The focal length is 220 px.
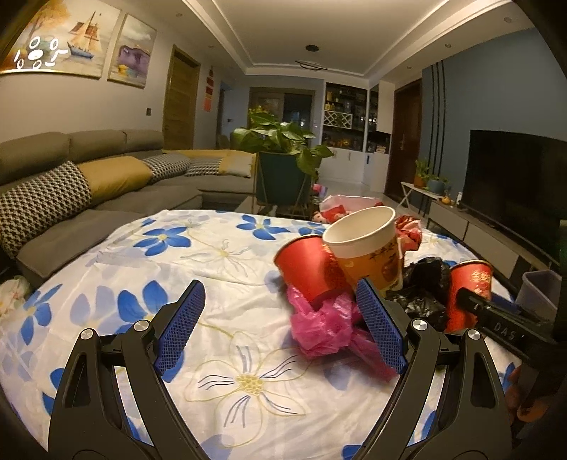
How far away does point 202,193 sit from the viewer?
5.104ft

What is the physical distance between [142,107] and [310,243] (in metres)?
2.566

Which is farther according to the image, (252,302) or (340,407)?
(252,302)

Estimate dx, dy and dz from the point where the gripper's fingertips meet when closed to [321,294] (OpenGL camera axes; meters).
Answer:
(0.037, -0.027, -0.056)

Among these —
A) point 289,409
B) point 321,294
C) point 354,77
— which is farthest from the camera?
point 354,77

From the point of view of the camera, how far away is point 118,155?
1.396 m

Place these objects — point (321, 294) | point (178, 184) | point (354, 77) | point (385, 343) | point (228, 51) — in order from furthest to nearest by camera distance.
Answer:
1. point (354, 77)
2. point (228, 51)
3. point (178, 184)
4. point (321, 294)
5. point (385, 343)

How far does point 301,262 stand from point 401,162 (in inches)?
165.01

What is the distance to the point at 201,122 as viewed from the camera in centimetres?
334.9

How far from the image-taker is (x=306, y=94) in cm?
433.9

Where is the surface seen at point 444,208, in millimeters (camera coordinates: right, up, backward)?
(1688, 180, -1773)

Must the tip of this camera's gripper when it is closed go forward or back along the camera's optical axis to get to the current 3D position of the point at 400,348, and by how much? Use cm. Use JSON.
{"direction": "back", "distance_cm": 7.1}

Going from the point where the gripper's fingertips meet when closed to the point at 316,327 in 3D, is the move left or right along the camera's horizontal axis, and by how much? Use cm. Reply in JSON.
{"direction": "right", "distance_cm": 2.7}

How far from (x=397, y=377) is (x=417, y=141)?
3.859 m

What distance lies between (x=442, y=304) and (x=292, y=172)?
501 millimetres

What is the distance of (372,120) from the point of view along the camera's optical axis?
13.580ft

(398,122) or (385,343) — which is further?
(398,122)

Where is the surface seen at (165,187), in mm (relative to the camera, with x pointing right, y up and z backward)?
(-886, 300, -1461)

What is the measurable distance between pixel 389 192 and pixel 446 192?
1902 millimetres

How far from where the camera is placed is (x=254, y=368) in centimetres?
15.0

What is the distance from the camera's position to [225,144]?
13.788 ft

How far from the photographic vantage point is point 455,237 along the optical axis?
1594mm

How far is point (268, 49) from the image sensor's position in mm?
3068

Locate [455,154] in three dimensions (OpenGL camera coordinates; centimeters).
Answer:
(218.3, 90.5, -193.9)

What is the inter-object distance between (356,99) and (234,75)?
2.903m

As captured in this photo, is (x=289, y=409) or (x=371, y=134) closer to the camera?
(x=289, y=409)

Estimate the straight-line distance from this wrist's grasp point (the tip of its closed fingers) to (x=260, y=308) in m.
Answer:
0.100
